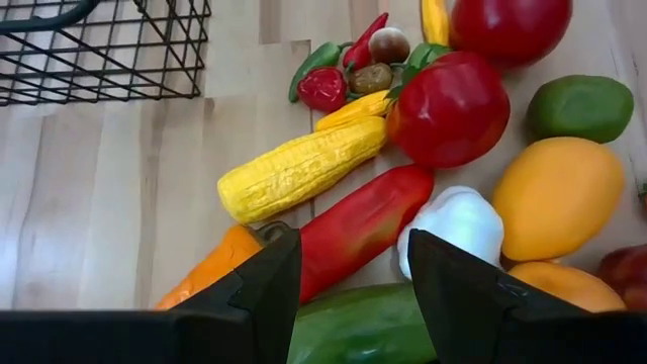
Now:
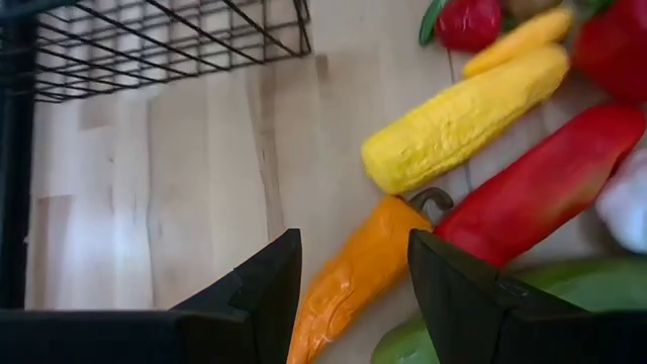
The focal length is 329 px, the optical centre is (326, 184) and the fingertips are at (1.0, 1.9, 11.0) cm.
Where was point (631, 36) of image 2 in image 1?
[412, 121]
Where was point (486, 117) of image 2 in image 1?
[317, 167]
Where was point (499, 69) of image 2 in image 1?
[333, 130]
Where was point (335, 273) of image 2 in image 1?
[180, 290]
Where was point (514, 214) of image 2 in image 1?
[330, 247]
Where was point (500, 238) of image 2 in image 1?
[319, 266]
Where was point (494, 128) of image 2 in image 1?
[323, 176]
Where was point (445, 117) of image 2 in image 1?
[284, 164]
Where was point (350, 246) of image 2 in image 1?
[198, 266]
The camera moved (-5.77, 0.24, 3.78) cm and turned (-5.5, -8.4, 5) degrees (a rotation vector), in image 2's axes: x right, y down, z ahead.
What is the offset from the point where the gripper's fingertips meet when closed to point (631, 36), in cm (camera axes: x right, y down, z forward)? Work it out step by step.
Same point in image 1: (412, 121)
Lens distortion: small
Corrected for the turn = (412, 121) rotated by (5.5, 8.4, -5) degrees = (461, 73)
Shift in x = 461 − 631 = -170 px
Pixels from centre = 461 − 326 = 135 px
Depth = (focal length × move right − pixels from centre × move ahead) ÷ shift = (329 × (-5.77) − 135 × 3.78) ÷ (-170) = (-1898.33 − 510.3) ÷ (-170) = -2408.63 ÷ (-170) = 14.2 cm
Right of the camera ≈ 13.3 cm
Down from the camera ≈ -6.5 cm
From the fingertips = (right, down, depth) − fingertips = (13.3, -6.5, 14.2) − (1.0, 1.9, 11.0) = (12.3, -8.4, 3.2) cm
Is that point where the fingertips would close? no
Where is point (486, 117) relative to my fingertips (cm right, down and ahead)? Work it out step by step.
Same point in image 1: (317, 167)
Lens distortion: small
Corrected for the turn = (317, 167) rotated by (5.5, 8.4, -5) degrees = (363, 134)
Shift in x = 363 − 486 = -123 px
Pixels from centre = 363 − 326 = 37 px
Depth = (focal length × move right − pixels from centre × move ahead) ÷ shift = (329 × (-5.77) − 37 × 3.78) ÷ (-123) = (-1898.33 − 139.86) ÷ (-123) = -2038.19 ÷ (-123) = 16.6 cm
Right of the camera = (x − centre x) × depth ÷ focal length = (486 − 326) × 16.6 ÷ 329 = 8.1 cm
Down from the camera = (y − centre y) × depth ÷ focal length = (117 − 184) × 16.6 ÷ 329 = -3.4 cm
From the fingertips = (right, down, depth) − fingertips = (8.1, -3.4, 16.6) − (1.0, 1.9, 11.0) = (7.1, -5.3, 5.6) cm
Is that point where the fingertips would close? no
